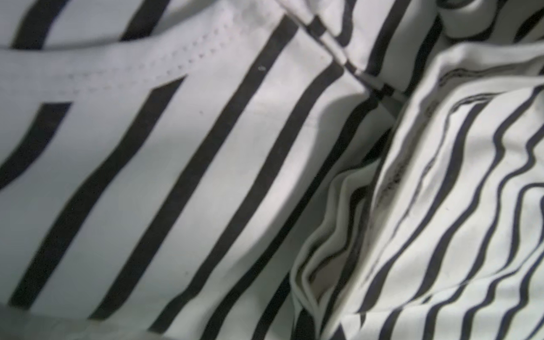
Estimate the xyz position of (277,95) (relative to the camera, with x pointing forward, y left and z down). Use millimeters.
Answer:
(89, -2, -22)

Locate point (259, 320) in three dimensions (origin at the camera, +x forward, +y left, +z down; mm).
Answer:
(113, 4, 54)

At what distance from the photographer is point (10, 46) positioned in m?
0.078

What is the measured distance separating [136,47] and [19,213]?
5.2 cm

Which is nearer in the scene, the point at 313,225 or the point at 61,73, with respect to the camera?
the point at 61,73

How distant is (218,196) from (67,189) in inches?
1.54

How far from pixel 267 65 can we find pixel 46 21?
54 mm

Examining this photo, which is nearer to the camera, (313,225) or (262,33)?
(262,33)

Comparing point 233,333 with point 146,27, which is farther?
point 233,333

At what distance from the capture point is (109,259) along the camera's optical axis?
9.5 centimetres

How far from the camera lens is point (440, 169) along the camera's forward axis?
0.334 ft

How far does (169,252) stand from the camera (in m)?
0.097

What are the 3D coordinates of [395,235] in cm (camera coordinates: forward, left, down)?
(10.6, -4.9, 2.4)

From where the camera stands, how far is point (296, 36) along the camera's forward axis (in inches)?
3.29

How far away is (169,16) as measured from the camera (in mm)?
81

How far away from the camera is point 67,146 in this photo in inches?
3.31

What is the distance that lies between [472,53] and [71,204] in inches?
5.05

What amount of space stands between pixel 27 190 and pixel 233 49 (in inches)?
2.53

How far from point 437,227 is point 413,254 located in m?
0.014

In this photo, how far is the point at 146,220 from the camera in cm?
9.3

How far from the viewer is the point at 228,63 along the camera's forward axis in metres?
0.084
